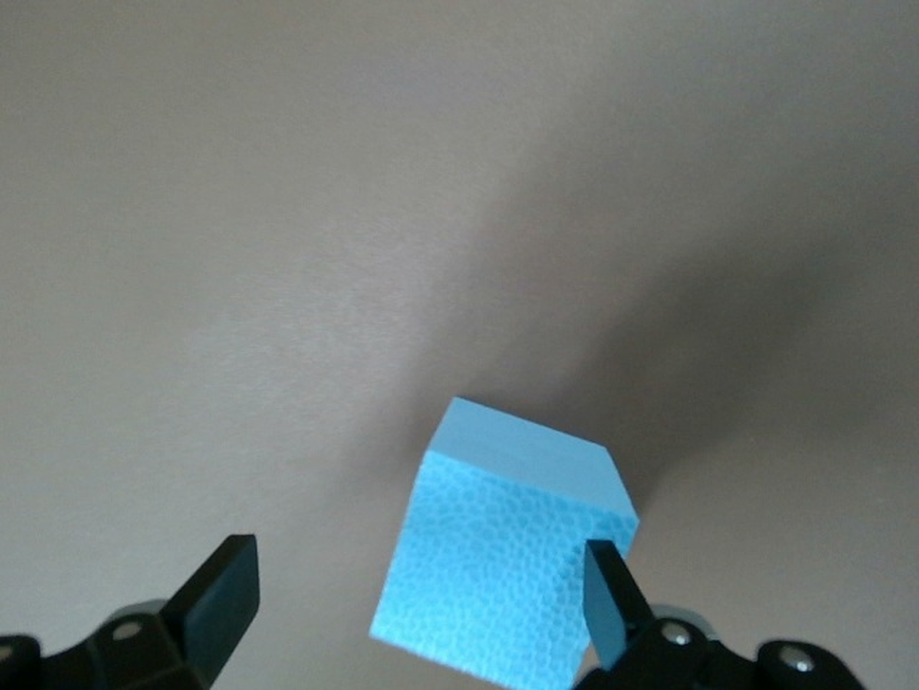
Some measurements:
Q: What left-right shift would put the TCP in line with the blue block @ column 503, row 568? Roughly is fine.
A: For the fingers to line up with the blue block @ column 503, row 568, the hand should shift 0.02 m to the right.
Q: The blue block @ column 503, row 568 — depth? Roughly is fine.
A: The z-distance from the camera to the blue block @ column 503, row 568 is 0.15 m.
